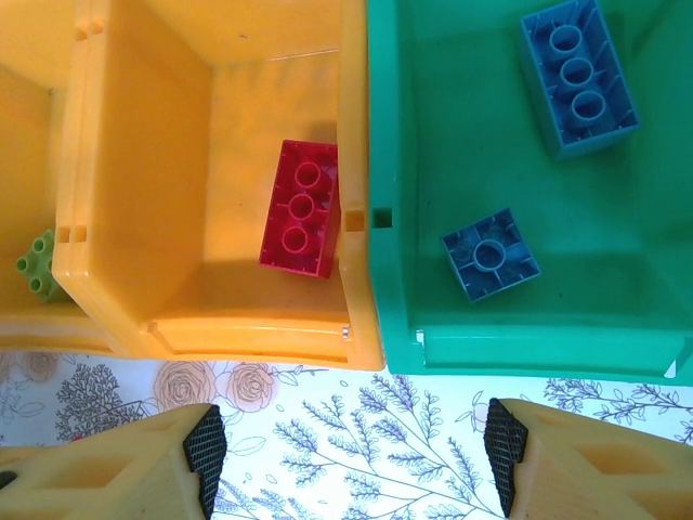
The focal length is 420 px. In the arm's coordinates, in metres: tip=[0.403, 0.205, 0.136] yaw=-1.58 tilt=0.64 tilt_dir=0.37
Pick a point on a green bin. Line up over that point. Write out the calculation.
Green bin: at (520, 326)
Spot straight below the gripper: (406, 375)
Error right in the picture ≈ 0.044 m
Error up in the picture ≈ 0.019 m
Picture right, in the arm's axes = (cos(yaw), sin(yaw)) = (cos(-1.58), sin(-1.58)) = (-0.009, -1.000)
Picture up, in the arm's axes = (-sin(yaw), cos(yaw)) = (1.000, -0.009)
Move = error right × picture right + error up × picture up = 0.044 × (-0.009, -1.000) + 0.019 × (1.000, -0.009) = (0.019, -0.044) m
New position = tip + move = (0.403, 0.205) + (0.019, -0.044) = (0.422, 0.161) m
Length of the move = √(0.019² + (-0.044)²) = 0.048 m
Lined up before moving (within 0.02 m)? 0.048 ≥ 0.02, so no
